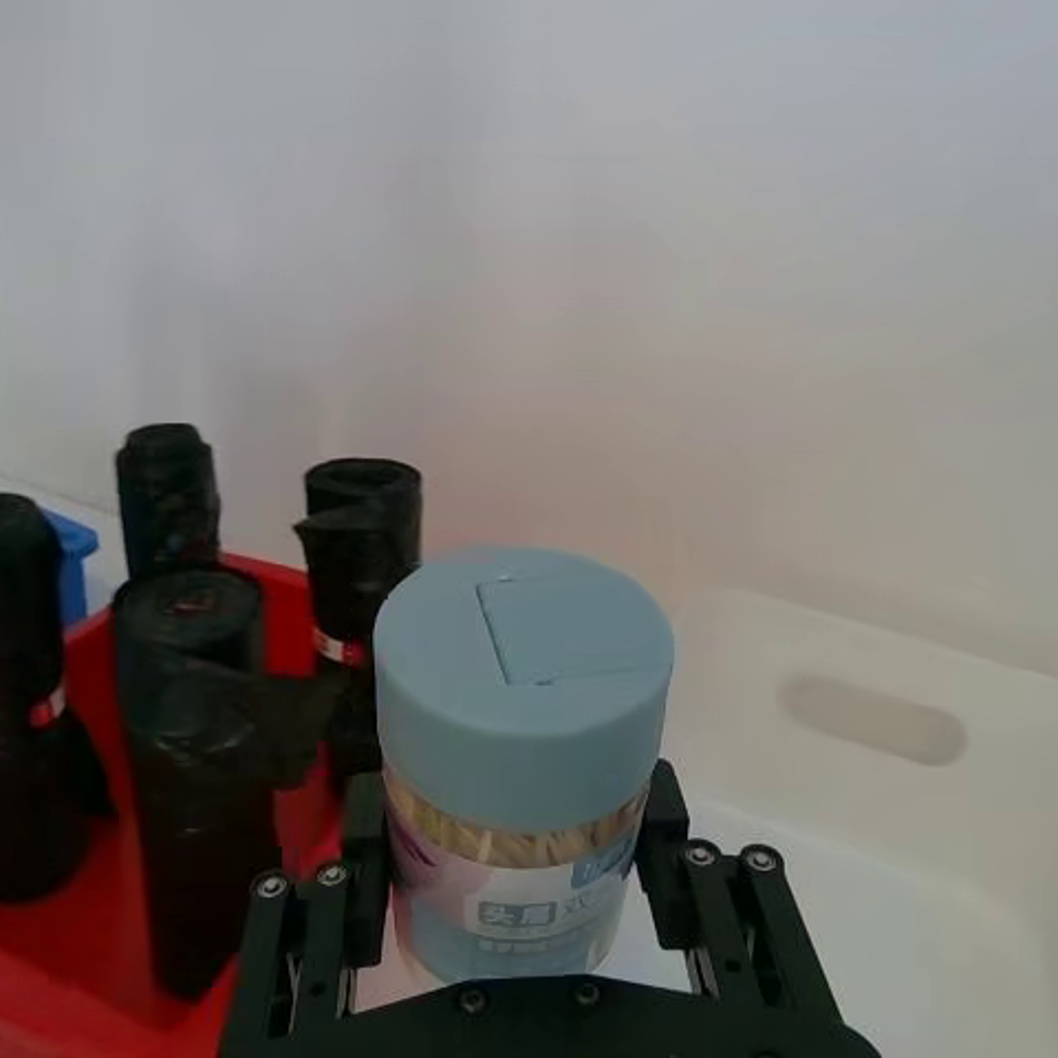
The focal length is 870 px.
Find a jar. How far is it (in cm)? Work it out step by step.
Position in the image: (525, 660)
Opposite edges: (386, 768), (655, 756)
Span in pixels = √((655 − 386)² + (768 − 756)²) = 269 px
True span ≈ 4.0 cm
Distance = focal length × true span / span in pixels = 870 × 4.0 / 269 = 12.9 cm
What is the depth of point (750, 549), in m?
0.45
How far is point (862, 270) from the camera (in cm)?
37.6
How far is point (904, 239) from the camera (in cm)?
36.5
